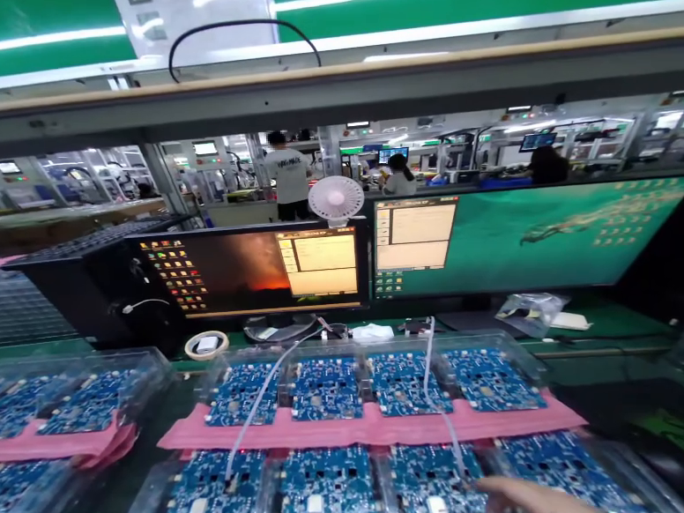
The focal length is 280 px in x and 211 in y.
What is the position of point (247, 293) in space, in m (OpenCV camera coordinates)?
(-0.216, 0.111, 0.613)

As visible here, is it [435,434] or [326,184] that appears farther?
[326,184]

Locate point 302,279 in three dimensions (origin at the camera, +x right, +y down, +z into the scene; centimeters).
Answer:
(-8.8, 6.9, 59.8)

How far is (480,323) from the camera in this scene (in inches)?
26.00

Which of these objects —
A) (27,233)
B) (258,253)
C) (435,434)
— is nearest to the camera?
(435,434)

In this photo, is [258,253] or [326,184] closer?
[326,184]

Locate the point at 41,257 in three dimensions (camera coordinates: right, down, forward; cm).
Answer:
(-49.5, 0.3, 42.9)

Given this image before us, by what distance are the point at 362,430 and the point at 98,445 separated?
369 mm

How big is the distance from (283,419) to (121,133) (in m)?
0.91

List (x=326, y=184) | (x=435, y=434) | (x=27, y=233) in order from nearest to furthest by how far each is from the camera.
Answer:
(x=435, y=434) < (x=326, y=184) < (x=27, y=233)

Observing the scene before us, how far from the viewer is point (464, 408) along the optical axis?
41.3cm

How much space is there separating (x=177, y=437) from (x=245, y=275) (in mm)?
364

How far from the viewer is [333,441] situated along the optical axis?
1.168 feet

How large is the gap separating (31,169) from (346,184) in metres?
5.02

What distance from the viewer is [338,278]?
1.982 feet

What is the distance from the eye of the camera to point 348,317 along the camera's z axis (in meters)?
0.80

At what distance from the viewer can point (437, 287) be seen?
0.64 m

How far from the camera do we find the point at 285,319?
27.76 inches

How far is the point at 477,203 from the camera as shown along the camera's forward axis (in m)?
0.52

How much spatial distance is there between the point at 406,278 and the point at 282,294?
28.2cm

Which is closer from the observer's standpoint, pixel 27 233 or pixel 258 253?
pixel 258 253

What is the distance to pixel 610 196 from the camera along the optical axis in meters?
0.54

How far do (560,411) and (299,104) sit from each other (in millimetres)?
723
